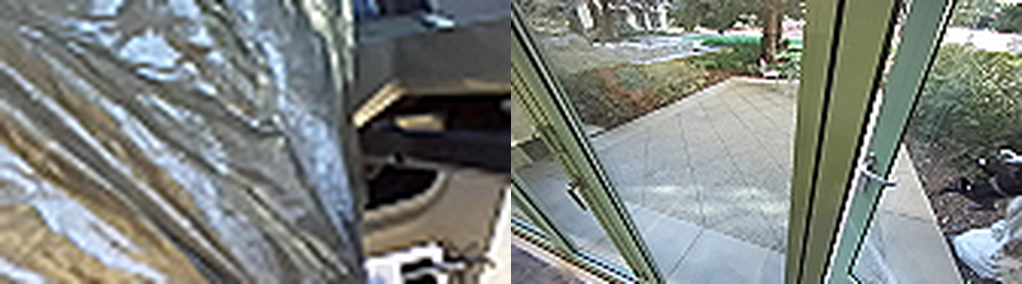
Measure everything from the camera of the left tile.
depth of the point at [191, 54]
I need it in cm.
13.4
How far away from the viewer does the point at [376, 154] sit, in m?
0.312
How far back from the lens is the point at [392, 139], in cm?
30.2
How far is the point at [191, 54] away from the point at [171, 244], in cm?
5.3
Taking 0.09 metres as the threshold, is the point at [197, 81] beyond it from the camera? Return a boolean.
true
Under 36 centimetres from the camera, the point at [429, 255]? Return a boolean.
false
